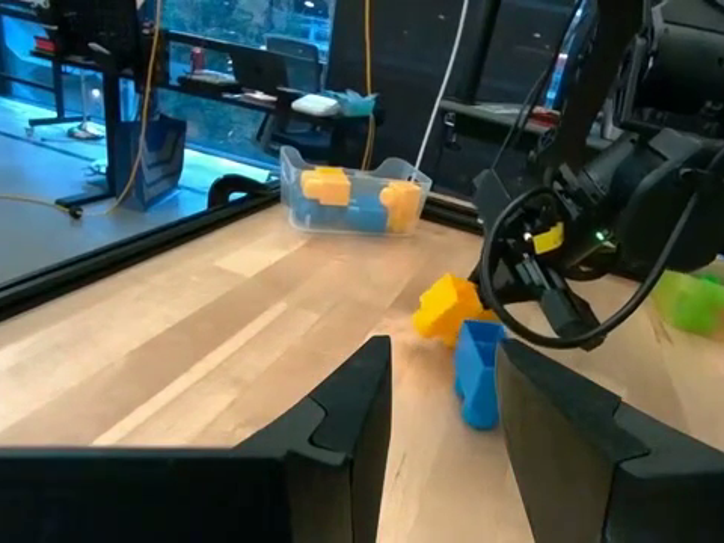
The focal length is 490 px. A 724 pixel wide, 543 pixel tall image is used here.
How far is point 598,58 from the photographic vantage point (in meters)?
0.325

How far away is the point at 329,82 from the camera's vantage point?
3.259 metres

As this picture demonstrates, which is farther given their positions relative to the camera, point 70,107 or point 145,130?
point 70,107

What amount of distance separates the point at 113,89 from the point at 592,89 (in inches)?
112.49

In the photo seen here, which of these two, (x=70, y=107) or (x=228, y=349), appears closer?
(x=228, y=349)

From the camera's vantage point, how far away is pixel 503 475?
31.7 cm

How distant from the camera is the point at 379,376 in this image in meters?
0.084

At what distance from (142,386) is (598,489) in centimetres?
33.8

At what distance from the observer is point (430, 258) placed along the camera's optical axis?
25.14 inches

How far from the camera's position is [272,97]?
2196 mm

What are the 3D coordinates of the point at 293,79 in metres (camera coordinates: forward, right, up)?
(2.389, -0.329, 0.931)

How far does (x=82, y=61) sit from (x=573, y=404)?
269.4 cm

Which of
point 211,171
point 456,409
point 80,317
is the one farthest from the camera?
point 211,171

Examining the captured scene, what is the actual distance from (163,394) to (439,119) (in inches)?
39.03

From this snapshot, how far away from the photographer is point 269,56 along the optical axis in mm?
2326

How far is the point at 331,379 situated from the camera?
83mm

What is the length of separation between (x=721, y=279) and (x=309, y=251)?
1.792 ft

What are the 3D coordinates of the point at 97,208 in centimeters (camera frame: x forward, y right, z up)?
(270.8, -142.8, 33.8)

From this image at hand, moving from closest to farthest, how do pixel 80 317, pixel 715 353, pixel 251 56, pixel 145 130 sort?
1. pixel 80 317
2. pixel 715 353
3. pixel 251 56
4. pixel 145 130

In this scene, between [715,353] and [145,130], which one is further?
[145,130]

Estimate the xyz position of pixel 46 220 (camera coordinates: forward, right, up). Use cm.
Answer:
(247.5, -155.4, 24.9)

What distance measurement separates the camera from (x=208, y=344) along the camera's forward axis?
39.8 centimetres
